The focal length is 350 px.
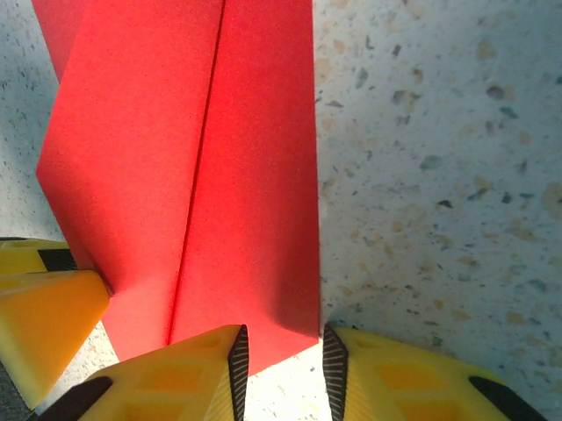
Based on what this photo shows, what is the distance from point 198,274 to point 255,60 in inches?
2.81

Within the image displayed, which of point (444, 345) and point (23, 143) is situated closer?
point (444, 345)

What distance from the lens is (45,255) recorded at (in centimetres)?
14.4

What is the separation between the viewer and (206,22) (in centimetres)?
8.1

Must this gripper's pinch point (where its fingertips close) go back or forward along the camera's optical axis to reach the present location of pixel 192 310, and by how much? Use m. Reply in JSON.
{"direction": "forward", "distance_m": 0.033}

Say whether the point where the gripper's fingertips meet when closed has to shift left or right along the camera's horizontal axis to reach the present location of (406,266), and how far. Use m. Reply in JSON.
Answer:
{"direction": "right", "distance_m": 0.025}

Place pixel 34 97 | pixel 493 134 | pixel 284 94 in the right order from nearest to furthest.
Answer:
pixel 493 134
pixel 284 94
pixel 34 97

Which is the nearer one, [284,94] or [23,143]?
[284,94]

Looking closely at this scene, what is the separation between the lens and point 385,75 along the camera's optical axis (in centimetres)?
6.3

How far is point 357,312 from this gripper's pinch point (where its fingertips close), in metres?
0.02

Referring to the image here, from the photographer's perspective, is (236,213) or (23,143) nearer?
(236,213)

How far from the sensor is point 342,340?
0.08m

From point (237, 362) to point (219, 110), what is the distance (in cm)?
6.1

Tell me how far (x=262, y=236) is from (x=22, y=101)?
14.1 centimetres

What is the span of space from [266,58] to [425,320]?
2.65 inches

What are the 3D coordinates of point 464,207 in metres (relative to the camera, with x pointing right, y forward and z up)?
(0.033, 0.063, 0.001)

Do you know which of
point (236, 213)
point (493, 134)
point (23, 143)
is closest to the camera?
point (493, 134)

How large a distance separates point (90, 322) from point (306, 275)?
82 mm

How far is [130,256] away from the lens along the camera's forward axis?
0.13 metres

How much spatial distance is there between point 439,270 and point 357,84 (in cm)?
4.0

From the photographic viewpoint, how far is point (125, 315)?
0.500 ft

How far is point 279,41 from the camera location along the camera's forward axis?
73mm

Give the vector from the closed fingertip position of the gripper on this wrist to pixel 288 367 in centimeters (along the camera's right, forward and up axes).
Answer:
(0.1, 1.3, -1.3)

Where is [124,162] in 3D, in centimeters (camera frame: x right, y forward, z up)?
(-5.3, 11.6, 1.7)

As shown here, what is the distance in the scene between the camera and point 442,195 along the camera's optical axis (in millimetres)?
64

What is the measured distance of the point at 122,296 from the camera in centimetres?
14.6

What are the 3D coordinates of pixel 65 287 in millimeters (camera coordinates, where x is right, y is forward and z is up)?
(-71, 111, -24)
